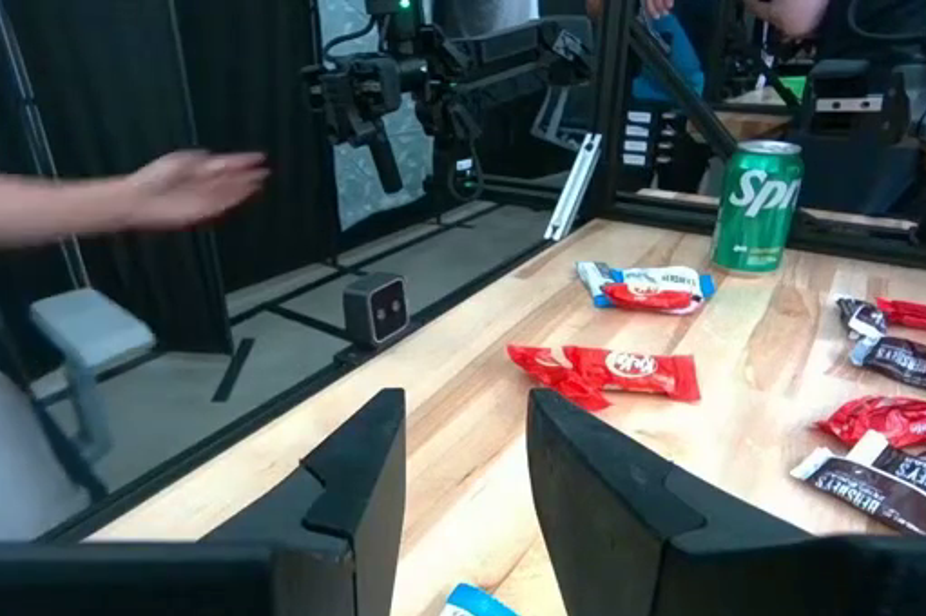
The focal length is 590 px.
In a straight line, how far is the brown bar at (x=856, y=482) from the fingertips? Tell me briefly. Measured from the fingertips, the brown bar at (x=856, y=482) is 11.7 inches away.
